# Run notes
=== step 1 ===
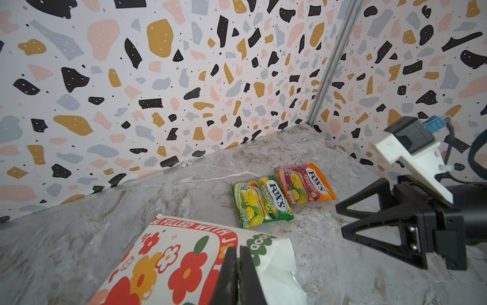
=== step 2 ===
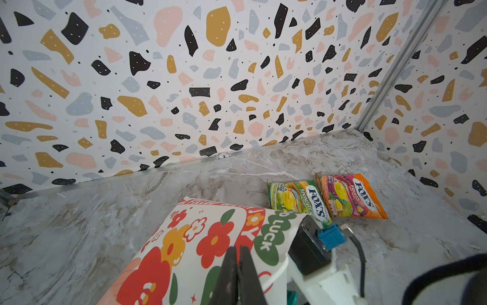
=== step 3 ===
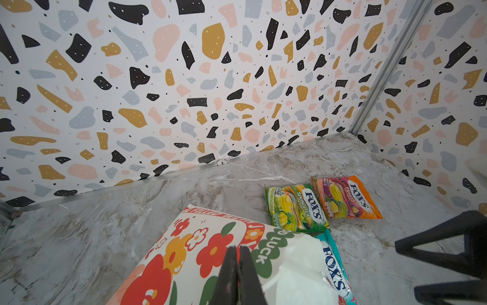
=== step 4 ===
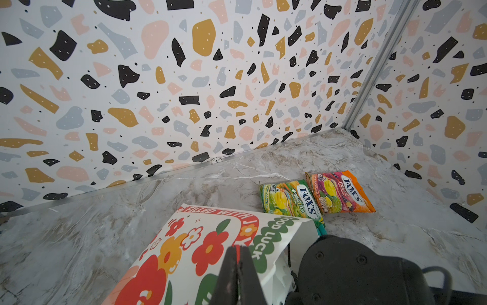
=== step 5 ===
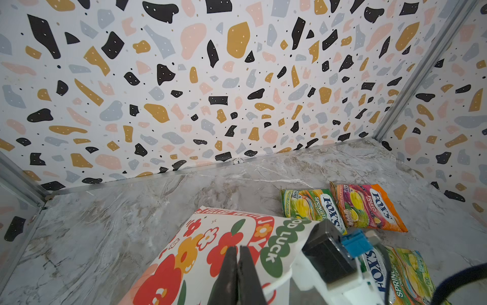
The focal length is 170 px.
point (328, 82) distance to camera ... 20 inches
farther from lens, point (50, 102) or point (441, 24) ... point (441, 24)
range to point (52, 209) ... 17 inches
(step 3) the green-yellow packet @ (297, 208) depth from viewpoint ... 17 inches
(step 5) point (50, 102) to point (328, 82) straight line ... 27 inches
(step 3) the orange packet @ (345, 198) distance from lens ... 18 inches
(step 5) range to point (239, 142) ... 23 inches
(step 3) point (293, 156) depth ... 24 inches
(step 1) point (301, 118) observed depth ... 32 inches
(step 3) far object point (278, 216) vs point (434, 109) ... point (434, 109)
